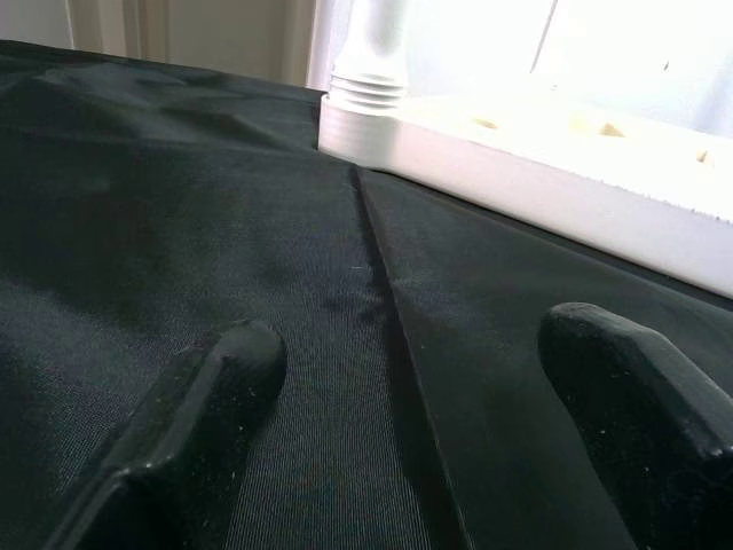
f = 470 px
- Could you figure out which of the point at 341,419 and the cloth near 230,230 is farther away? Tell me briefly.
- The cloth near 230,230 lies farther out.
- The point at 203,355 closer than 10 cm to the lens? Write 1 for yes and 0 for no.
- 1
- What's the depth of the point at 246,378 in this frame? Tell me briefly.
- Maybe 7.9 cm.
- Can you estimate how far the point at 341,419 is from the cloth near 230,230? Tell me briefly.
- They're about 11.2 cm apart.
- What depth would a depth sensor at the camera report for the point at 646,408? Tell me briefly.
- I'd say 6.8 cm.
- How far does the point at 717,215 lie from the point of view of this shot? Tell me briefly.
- 23.3 cm or so.
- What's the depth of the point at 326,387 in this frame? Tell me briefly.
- Approximately 13.2 cm.
